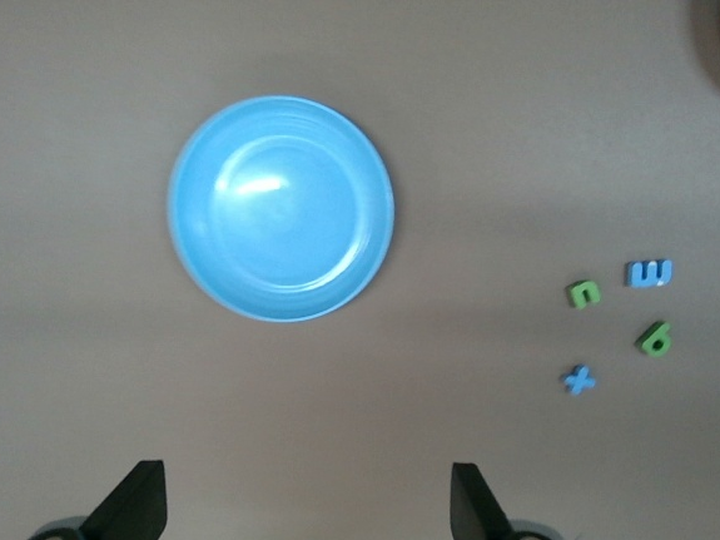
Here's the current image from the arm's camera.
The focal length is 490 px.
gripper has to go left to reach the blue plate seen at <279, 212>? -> Yes.
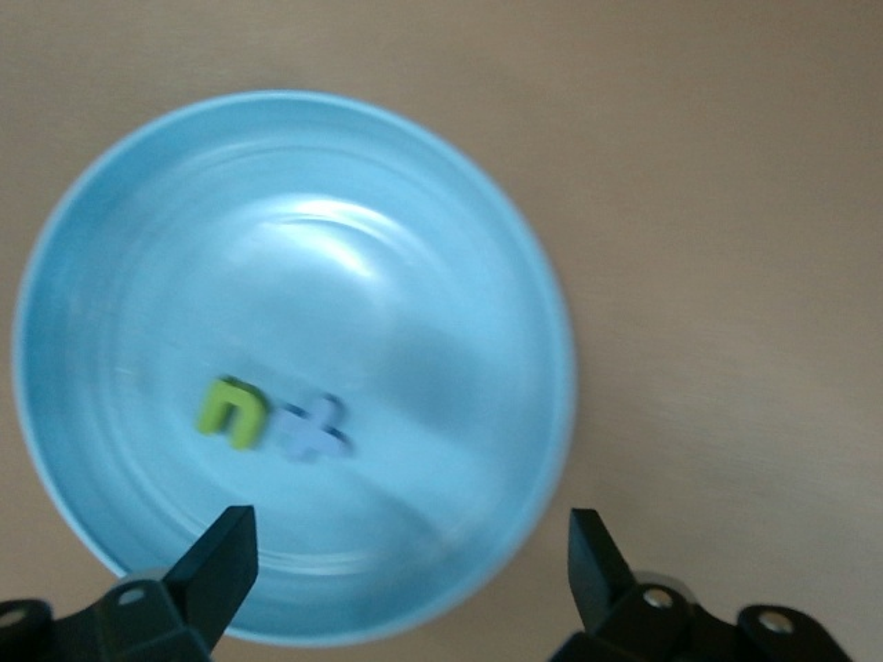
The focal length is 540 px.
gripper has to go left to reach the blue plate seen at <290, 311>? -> Yes.
